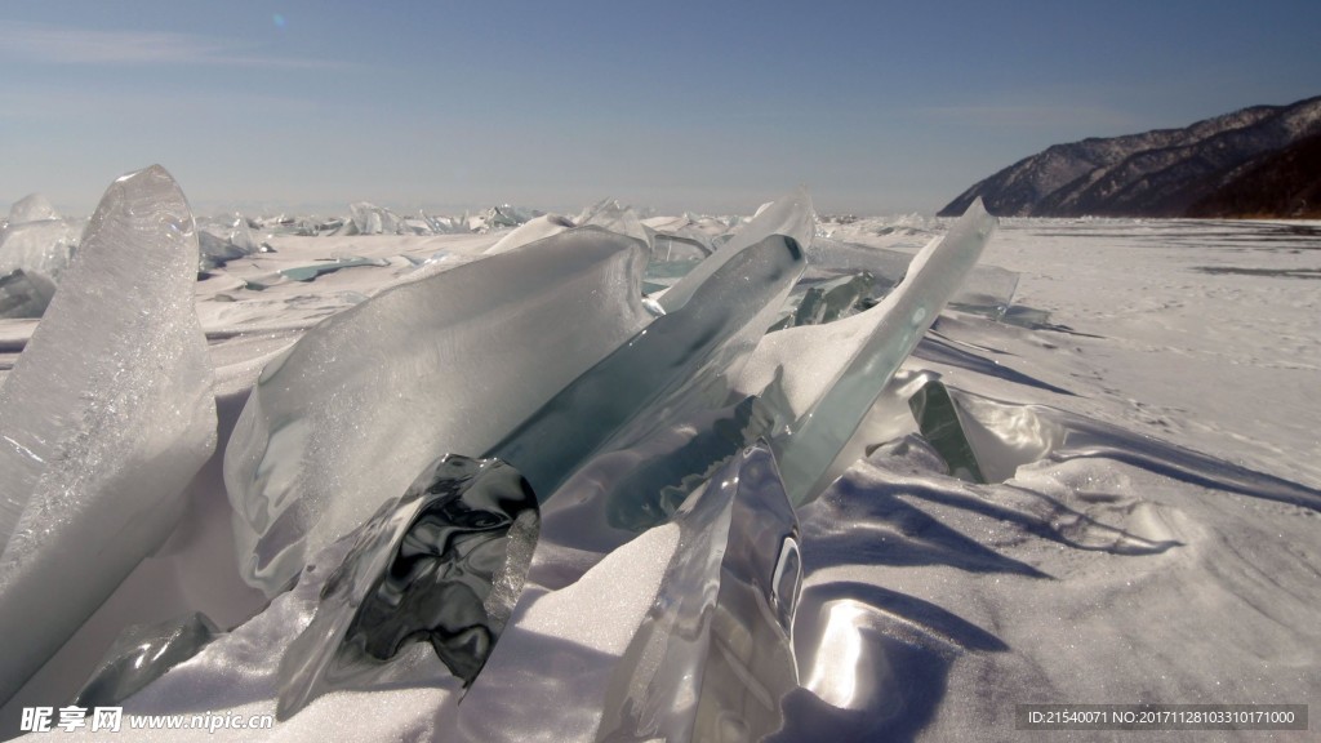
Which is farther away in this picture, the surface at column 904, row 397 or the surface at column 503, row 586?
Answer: surface at column 904, row 397
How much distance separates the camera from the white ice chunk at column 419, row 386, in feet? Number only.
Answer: 5.7
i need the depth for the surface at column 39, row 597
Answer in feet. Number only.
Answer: 5.2
